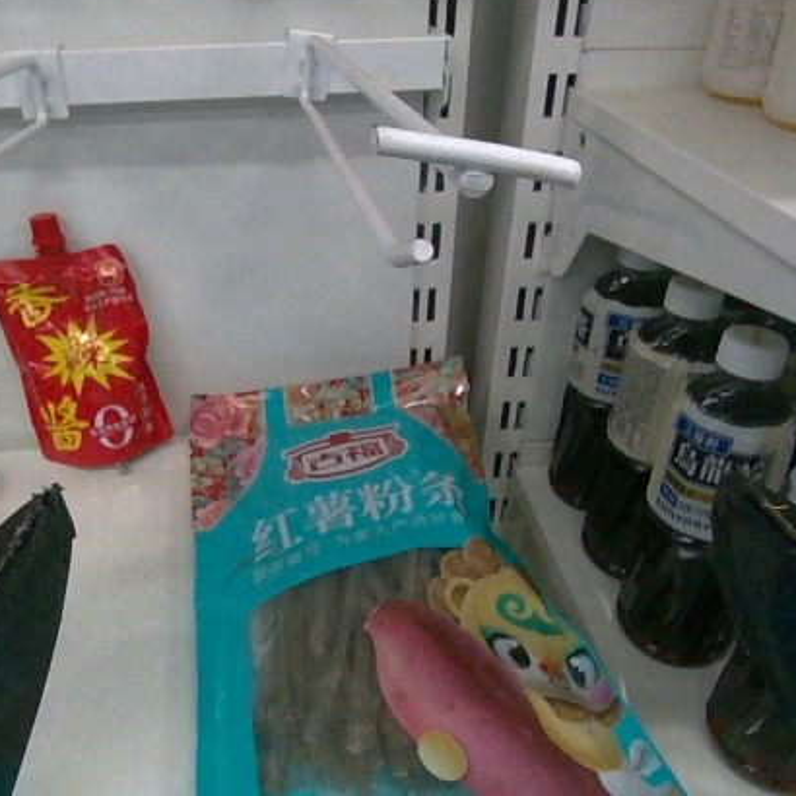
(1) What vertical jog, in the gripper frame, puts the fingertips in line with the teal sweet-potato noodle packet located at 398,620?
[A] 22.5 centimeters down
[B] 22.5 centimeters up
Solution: A
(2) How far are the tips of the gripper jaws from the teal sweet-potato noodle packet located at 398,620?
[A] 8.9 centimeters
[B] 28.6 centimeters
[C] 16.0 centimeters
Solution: B
